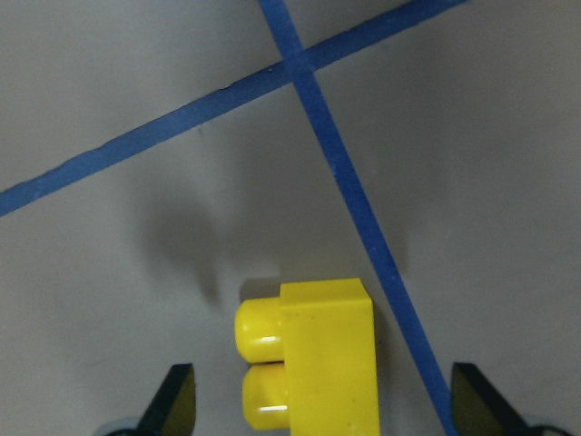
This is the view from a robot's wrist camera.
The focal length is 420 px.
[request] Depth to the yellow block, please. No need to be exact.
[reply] It's roughly 169 mm from the lens.
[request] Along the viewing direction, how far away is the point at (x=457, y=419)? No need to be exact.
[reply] It's 140 mm away.
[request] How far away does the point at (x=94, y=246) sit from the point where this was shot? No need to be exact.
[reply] Depth: 192 mm.
